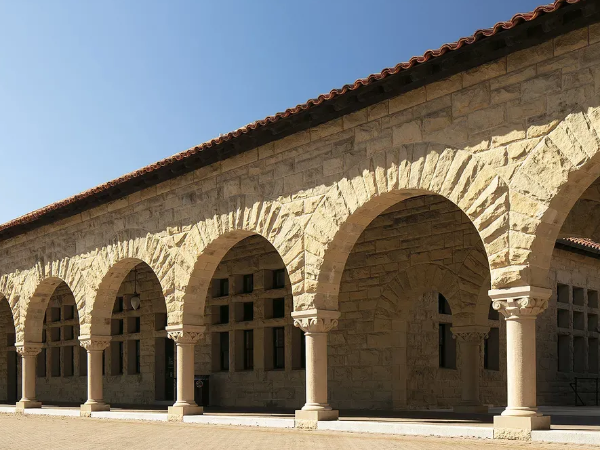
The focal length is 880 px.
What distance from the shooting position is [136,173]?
17.5 metres

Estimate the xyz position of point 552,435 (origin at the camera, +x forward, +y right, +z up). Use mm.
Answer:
(10335, 2910, -2428)

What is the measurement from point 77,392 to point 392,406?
12030mm

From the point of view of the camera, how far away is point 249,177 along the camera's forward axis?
15267 millimetres

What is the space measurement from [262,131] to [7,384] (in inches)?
776

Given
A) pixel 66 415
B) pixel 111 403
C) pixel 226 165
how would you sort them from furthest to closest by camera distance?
pixel 111 403 > pixel 66 415 > pixel 226 165

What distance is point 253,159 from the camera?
15198mm

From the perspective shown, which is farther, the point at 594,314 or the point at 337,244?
the point at 594,314

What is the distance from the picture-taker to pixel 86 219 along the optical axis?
20.0m

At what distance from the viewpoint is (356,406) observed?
61.1ft

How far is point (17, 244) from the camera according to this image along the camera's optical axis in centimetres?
2282

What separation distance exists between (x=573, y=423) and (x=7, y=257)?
15.7 m

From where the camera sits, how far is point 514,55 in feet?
36.3

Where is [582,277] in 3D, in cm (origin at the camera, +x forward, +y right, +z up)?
(2542, 800, -149)

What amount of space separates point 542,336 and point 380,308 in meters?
6.76

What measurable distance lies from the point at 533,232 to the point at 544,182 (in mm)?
606

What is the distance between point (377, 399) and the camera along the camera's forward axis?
18.3m

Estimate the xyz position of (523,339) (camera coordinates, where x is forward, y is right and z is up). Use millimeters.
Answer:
(10826, 2703, -1391)

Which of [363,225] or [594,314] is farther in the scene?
[594,314]

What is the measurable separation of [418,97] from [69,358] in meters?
18.3

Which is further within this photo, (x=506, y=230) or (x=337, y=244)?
(x=337, y=244)

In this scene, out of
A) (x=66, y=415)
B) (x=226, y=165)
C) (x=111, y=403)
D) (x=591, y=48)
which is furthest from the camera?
(x=111, y=403)

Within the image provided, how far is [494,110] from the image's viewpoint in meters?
11.3
